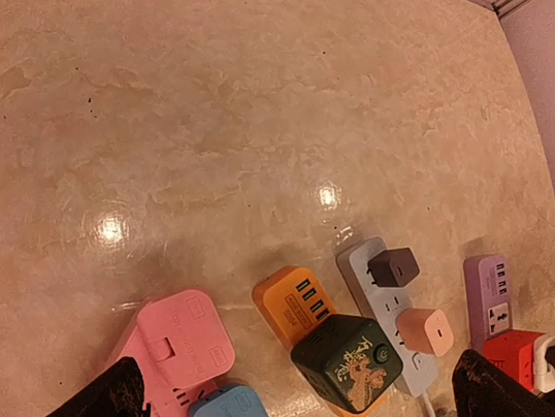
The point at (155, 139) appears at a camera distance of 30.3 cm.
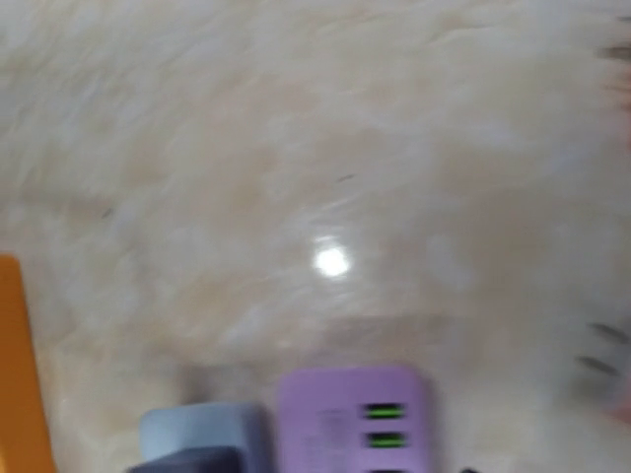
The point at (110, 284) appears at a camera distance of 22.9 cm.
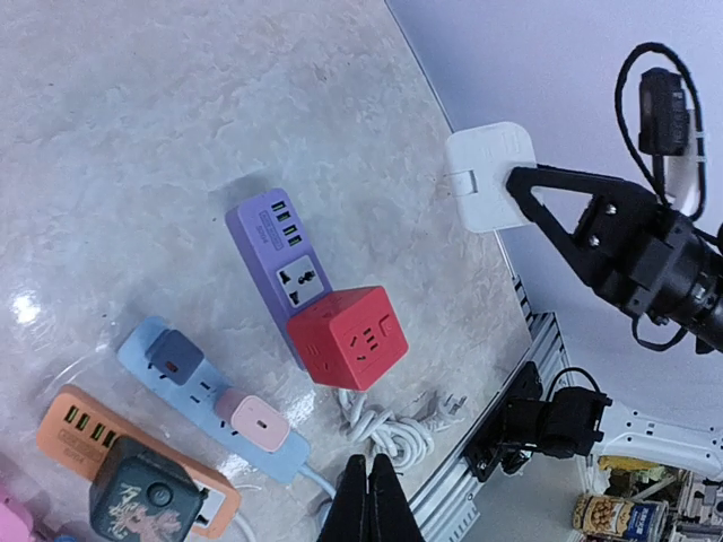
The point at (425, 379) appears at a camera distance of 44.1 cm.
